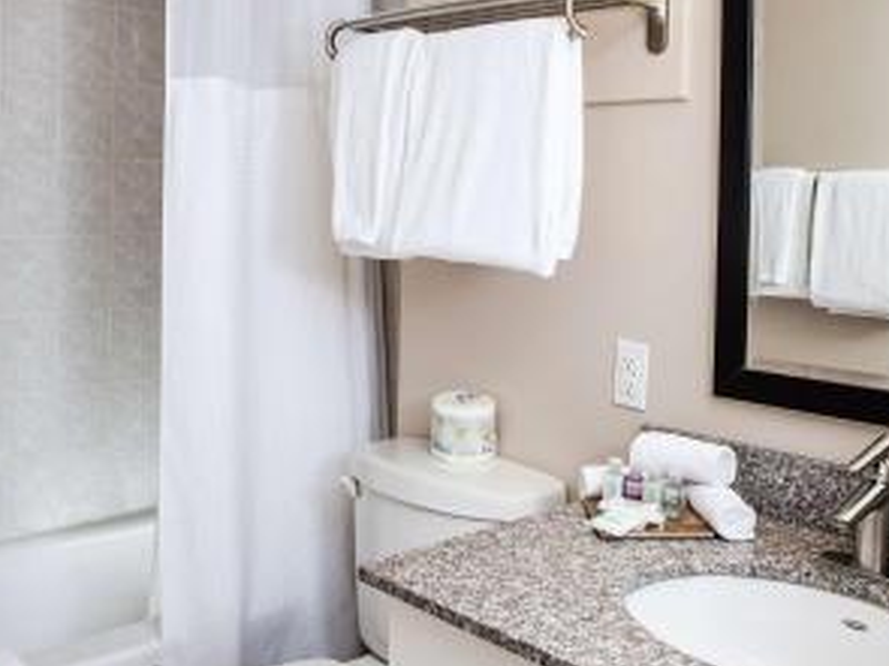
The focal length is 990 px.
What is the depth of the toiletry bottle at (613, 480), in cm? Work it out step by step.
Endpoints: (614, 457), (608, 504)
Physical size ~ 7.7 cm
Size in pixels = sqrt((614 - 608)**2 + (504 - 457)**2) = 47 px
Distance = focal length * physical size / size in pixels = 990 * 7.7 / 47 = 162.2 cm
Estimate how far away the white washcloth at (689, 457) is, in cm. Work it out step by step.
Endpoints: (628, 447), (738, 467)
Physical size ~ 17.7 cm
Size in pixels = sqrt((738 - 628)**2 + (467 - 447)**2) = 112 px
Distance = focal length * physical size / size in pixels = 990 * 17.7 / 112 = 156.5 cm
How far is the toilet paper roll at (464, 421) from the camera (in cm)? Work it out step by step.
Endpoints: (464, 389), (464, 461)
Physical size ~ 14.0 cm
Size in pixels = 461 - 389 = 72 px
Distance = focal length * physical size / size in pixels = 990 * 14.0 / 72 = 192.5 cm
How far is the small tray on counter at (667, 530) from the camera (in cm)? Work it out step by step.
Endpoints: (584, 517), (709, 526)
Physical size ~ 19.0 cm
Size in pixels = sqrt((709 - 584)**2 + (526 - 517)**2) = 125 px
Distance = focal length * physical size / size in pixels = 990 * 19.0 / 125 = 150.5 cm
